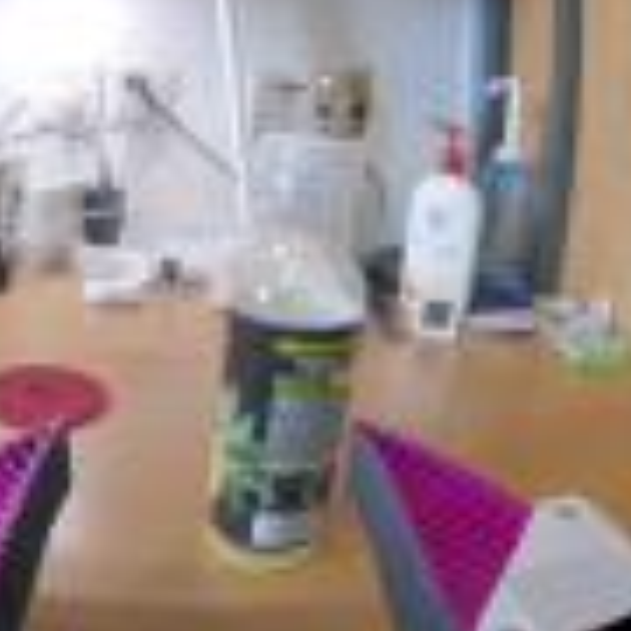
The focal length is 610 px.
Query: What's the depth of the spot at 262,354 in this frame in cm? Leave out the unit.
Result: 22.2
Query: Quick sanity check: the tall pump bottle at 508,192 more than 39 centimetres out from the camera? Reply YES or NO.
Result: YES
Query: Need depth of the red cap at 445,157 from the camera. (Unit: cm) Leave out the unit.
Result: 60.6
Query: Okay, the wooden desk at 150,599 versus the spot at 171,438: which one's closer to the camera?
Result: wooden desk at 150,599
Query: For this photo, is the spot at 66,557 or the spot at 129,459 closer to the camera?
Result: spot at 66,557
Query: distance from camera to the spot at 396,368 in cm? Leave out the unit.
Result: 50.8
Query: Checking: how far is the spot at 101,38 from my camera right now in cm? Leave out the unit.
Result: 68.5
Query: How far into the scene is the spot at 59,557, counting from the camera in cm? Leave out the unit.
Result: 23.9
